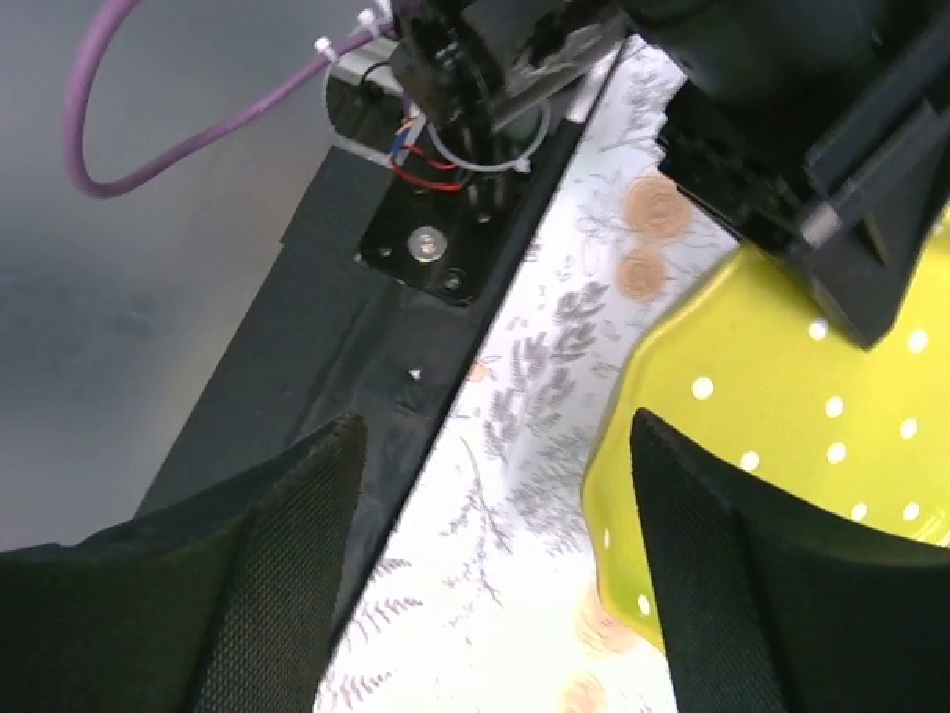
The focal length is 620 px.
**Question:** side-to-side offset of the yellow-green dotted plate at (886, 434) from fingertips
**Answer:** 14.2 cm right

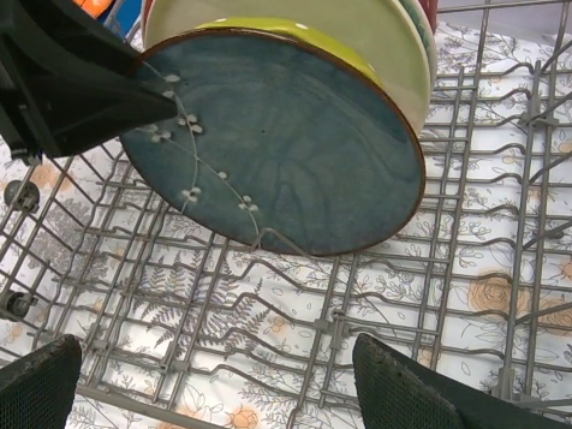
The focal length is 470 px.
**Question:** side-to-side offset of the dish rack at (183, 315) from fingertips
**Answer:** 3.0 cm left

